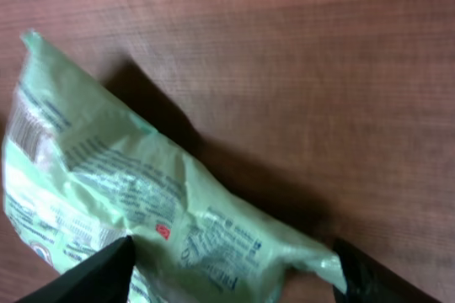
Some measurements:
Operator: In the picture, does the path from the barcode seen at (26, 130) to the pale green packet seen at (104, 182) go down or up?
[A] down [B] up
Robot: [A] down
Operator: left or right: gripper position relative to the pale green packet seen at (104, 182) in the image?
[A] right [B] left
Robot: [A] right
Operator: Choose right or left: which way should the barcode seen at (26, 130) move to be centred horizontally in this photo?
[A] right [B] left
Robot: [A] right
